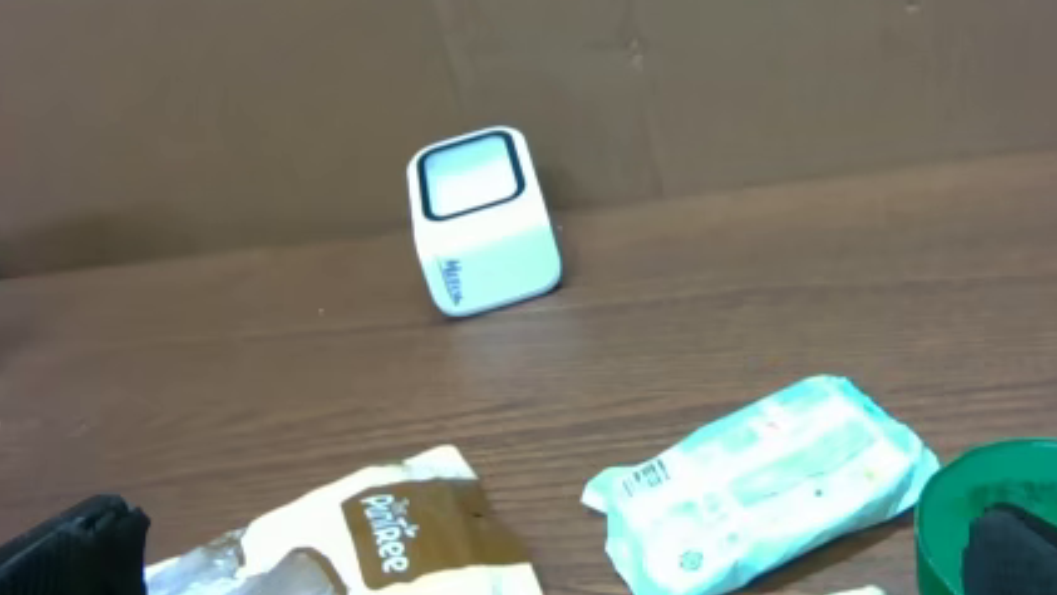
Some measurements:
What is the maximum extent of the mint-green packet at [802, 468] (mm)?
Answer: approximately 126 mm
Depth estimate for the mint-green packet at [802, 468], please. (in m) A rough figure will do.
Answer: approximately 0.32 m
